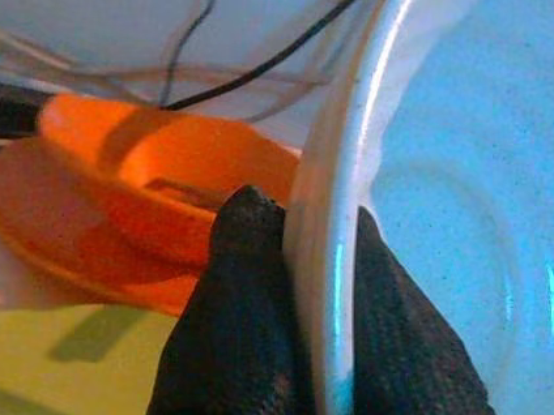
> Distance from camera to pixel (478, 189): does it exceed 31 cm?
nope
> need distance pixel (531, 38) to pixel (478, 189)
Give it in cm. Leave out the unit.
4.3
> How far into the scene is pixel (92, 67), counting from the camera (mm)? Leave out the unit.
444
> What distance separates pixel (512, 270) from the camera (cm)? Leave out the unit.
16.1
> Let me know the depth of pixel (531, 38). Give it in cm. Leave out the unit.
13.3
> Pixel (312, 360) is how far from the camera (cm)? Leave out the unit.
6.2
